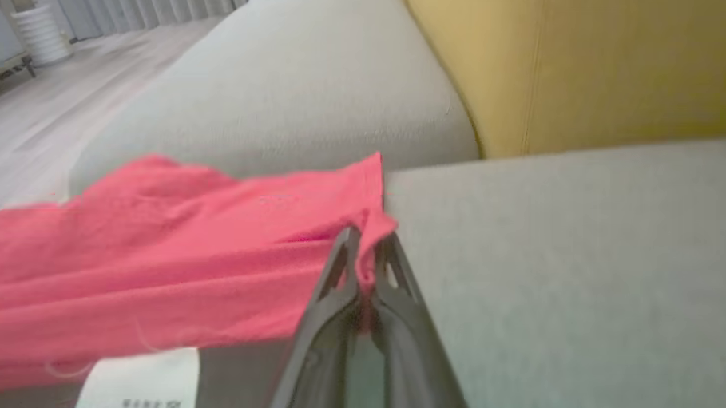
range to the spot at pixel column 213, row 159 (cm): 48.8
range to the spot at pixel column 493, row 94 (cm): 46.8
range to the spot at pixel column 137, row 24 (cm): 333.9
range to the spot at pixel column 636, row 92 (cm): 37.9
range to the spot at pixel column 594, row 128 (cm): 40.4
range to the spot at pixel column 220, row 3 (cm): 328.9
